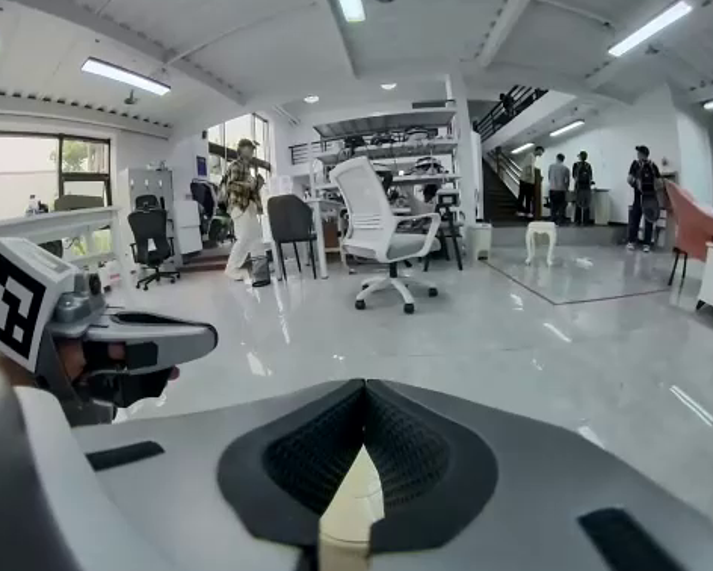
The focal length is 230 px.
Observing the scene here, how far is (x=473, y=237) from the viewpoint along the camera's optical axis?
7.543 ft

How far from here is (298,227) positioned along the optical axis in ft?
6.636

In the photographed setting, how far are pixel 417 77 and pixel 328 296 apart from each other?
3.449m

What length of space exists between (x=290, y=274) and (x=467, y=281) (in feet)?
5.954

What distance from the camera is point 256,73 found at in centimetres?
243.6

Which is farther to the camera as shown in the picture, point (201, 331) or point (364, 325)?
point (364, 325)

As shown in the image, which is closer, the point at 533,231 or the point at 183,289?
the point at 533,231

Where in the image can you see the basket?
(349, 508)

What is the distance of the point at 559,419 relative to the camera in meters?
0.446

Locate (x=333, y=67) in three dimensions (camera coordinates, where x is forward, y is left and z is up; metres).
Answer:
(2.540, 0.395, 3.219)

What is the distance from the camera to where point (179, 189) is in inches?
143.98

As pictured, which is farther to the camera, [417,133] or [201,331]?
[417,133]

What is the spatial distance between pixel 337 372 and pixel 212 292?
1892 mm

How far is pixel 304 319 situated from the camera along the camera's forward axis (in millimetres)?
1318

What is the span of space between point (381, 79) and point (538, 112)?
364.1 centimetres

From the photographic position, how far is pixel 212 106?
9.875 feet

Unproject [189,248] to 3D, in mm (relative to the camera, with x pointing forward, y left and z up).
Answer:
(3885, 3261, 678)

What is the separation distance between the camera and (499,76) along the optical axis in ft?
7.395
